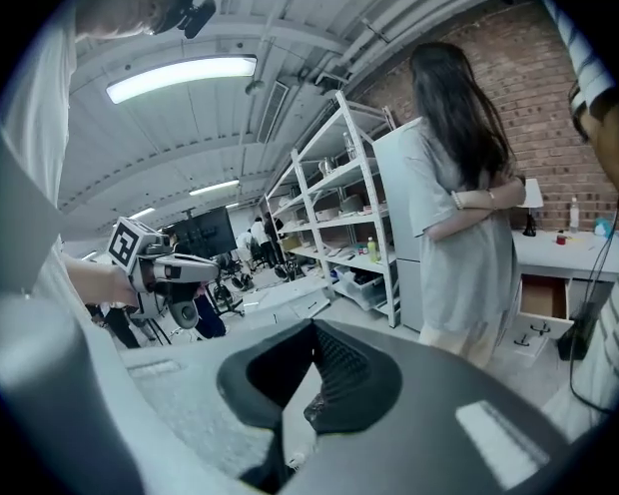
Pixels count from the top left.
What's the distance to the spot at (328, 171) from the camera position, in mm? Around 1389 mm.
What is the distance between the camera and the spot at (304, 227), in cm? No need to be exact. 213 cm, roughly.
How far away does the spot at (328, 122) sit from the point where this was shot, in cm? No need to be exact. It's roughly 102 cm from the lens.
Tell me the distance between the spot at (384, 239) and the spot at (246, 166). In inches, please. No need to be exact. 154 in
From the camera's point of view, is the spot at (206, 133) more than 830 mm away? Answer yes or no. Yes.
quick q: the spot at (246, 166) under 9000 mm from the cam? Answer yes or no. Yes.
